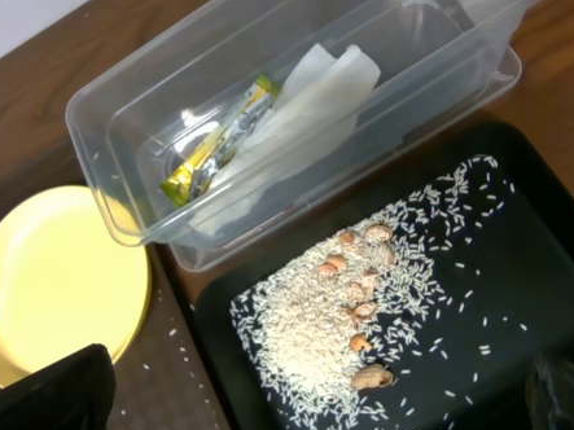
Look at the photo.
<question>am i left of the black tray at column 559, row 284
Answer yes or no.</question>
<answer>Yes.</answer>
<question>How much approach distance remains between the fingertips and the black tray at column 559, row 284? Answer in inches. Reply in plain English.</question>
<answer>To be level with the black tray at column 559, row 284, the gripper must still advance 7.2 inches.</answer>
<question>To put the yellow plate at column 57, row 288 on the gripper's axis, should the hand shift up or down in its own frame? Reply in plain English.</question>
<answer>In the gripper's own frame, pointing straight at the yellow plate at column 57, row 288 requires the gripper to move down.</answer>
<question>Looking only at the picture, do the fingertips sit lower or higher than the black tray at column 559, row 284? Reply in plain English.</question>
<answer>The fingertips are lower in the picture.</answer>
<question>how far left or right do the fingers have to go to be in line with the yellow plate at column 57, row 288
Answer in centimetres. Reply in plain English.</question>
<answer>The horizontal offset in the image from the tool tip to the yellow plate at column 57, row 288 is 23.8 centimetres to the left.</answer>
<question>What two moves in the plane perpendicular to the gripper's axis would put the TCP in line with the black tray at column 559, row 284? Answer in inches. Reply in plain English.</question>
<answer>The in-plane displacement from the gripper axis to the black tray at column 559, row 284 amounts to 6.8 inches to the right and 3.4 inches down.</answer>
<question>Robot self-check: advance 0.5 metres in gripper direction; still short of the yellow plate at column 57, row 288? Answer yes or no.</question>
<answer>No.</answer>
